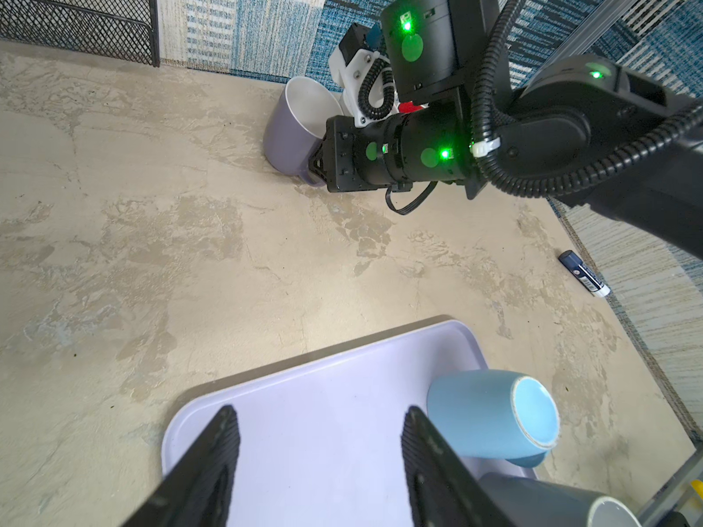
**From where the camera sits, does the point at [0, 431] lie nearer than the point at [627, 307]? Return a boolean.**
true

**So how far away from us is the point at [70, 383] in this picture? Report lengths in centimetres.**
22.9 centimetres

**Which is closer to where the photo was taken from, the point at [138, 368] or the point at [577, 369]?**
the point at [138, 368]

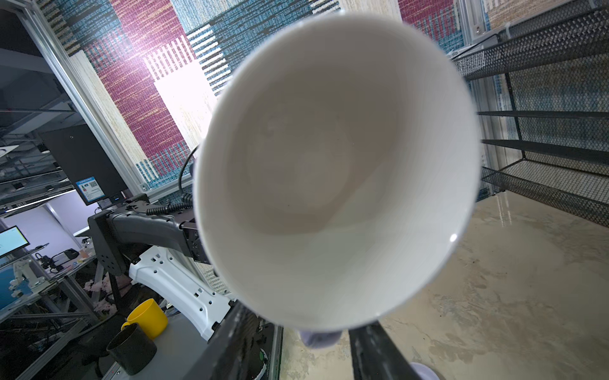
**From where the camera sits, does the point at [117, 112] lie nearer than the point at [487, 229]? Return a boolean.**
false

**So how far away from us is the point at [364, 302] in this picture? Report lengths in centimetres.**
7.3 centimetres

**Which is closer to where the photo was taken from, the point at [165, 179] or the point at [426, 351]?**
the point at [426, 351]

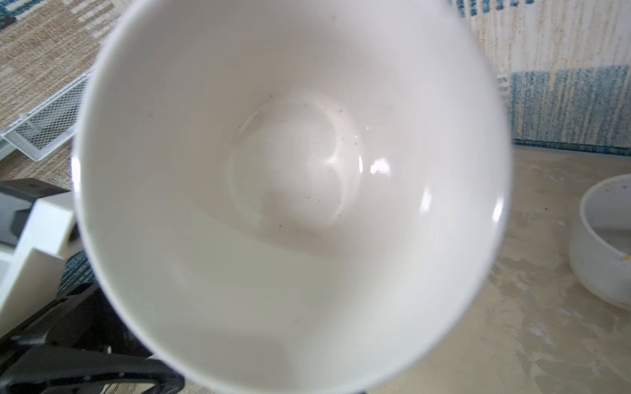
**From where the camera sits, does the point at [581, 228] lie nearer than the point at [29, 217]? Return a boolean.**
false

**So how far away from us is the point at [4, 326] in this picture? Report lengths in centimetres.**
14.1 centimetres

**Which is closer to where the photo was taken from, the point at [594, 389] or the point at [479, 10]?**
the point at [594, 389]

